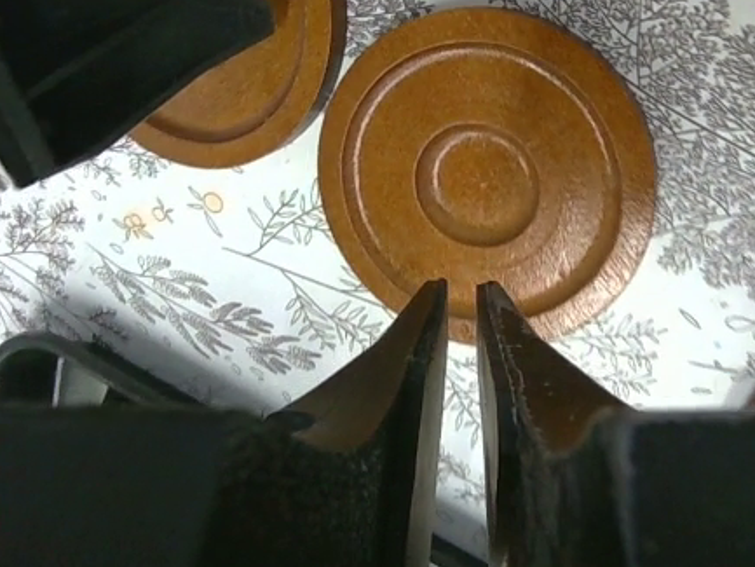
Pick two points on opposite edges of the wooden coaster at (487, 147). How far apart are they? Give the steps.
Real span: about 10.8 cm
Edge pixels: (319, 175), (654, 175)
Apparent span = 654 - 319 = 335 px
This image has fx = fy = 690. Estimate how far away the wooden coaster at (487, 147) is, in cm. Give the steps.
Depth = focal length * real span / apparent span = 690 * 10.8 / 335 = 22.2 cm
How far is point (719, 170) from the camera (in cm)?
20.0
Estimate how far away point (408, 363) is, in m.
0.093
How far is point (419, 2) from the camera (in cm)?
21.1
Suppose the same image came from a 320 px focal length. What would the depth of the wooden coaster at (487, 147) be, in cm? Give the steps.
Depth = focal length * real span / apparent span = 320 * 10.8 / 335 = 10.3 cm
